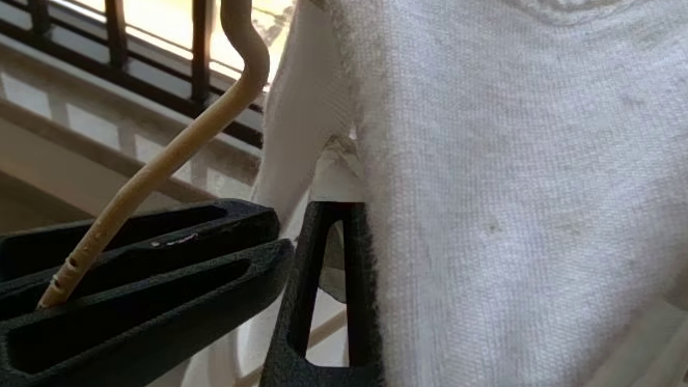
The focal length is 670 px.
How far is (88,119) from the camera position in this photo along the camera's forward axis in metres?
0.863

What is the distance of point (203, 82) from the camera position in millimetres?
817

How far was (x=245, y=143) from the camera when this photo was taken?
866 mm

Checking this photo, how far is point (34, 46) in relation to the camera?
0.892 metres

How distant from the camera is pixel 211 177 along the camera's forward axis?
840 millimetres

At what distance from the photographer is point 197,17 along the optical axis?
751 mm

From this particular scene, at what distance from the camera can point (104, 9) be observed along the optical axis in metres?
0.811
